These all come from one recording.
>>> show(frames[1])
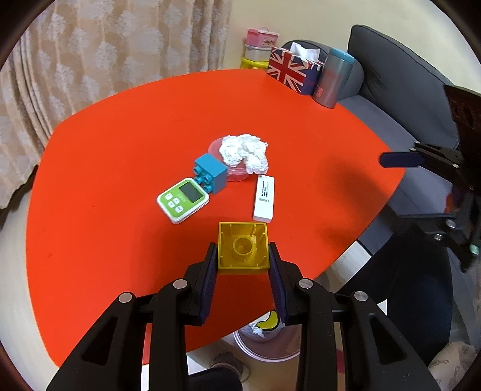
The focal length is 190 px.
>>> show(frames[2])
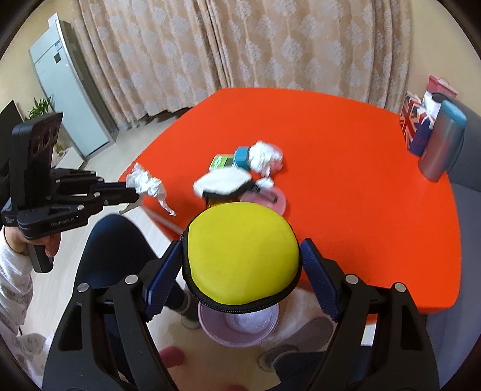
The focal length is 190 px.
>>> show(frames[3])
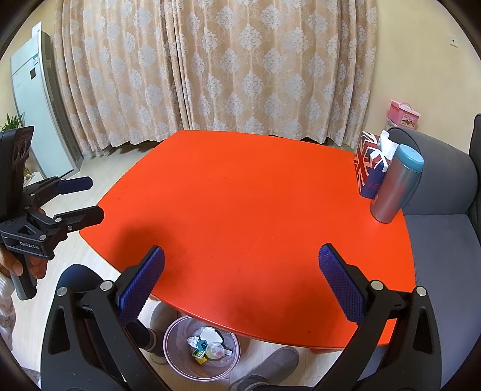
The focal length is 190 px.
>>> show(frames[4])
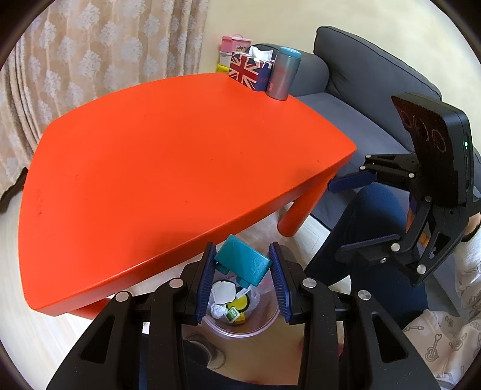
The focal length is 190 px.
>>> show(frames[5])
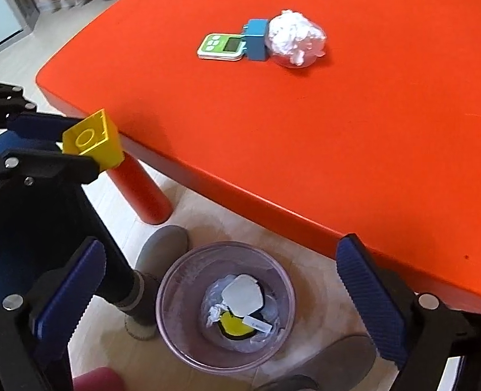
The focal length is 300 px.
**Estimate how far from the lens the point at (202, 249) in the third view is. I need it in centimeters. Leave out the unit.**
29.6

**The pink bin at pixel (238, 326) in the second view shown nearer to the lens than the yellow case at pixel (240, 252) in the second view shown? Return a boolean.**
False

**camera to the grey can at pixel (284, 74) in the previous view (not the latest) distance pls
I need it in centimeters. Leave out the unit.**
39.9

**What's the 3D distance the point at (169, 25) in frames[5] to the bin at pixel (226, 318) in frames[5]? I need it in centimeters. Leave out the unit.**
52.0

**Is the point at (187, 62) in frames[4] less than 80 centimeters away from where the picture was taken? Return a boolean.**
False

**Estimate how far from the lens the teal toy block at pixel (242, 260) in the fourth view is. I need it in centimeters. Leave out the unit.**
10.6

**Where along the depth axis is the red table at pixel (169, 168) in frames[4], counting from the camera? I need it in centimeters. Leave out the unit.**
24.0

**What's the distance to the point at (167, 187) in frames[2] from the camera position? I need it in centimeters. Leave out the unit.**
33.1

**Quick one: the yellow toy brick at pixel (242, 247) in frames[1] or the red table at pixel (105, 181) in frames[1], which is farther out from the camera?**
red table

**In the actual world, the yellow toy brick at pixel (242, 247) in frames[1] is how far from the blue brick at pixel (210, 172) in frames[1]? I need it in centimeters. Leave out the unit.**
9.0

